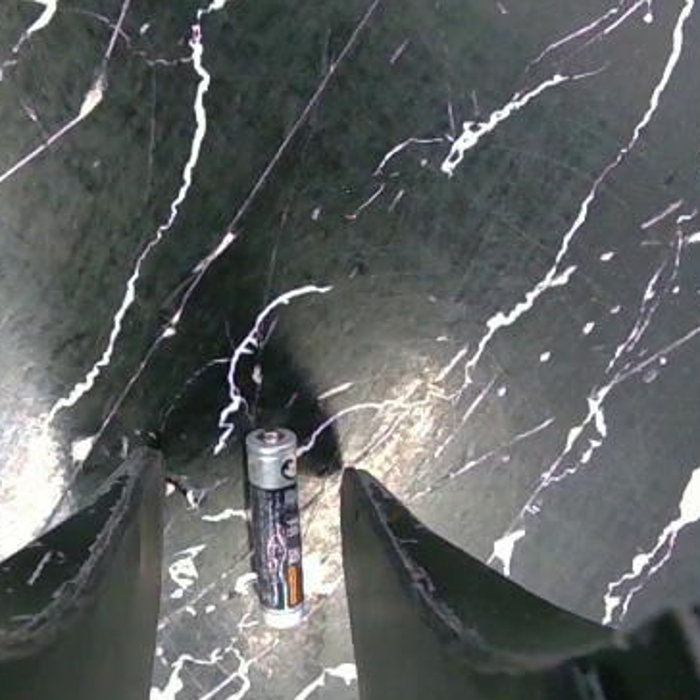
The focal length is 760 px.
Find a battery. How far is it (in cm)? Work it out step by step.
Position in the image: (274, 522)
Edges: (248, 529), (298, 527)
Span in the image = √((298 - 248)² + (529 - 527)²) = 50 px
Real span ≈ 1.0 cm
Depth = focal length × real span / span in the image = 760 × 1.0 / 50 = 15.2 cm
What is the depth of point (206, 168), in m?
0.135
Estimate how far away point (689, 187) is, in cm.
14.8
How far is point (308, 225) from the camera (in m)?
0.141
